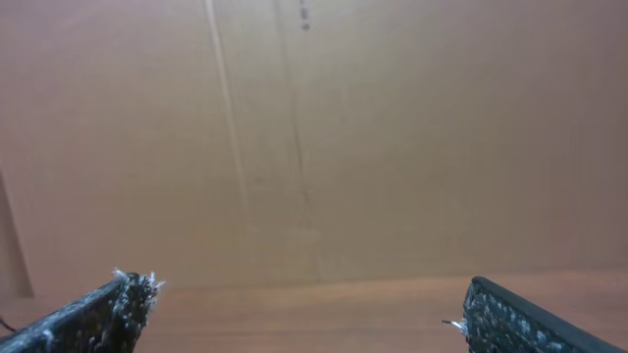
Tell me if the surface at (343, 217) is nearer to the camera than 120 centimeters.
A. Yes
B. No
A
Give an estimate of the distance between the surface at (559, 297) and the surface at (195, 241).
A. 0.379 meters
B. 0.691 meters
B
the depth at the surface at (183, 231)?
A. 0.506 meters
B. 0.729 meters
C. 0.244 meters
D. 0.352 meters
B
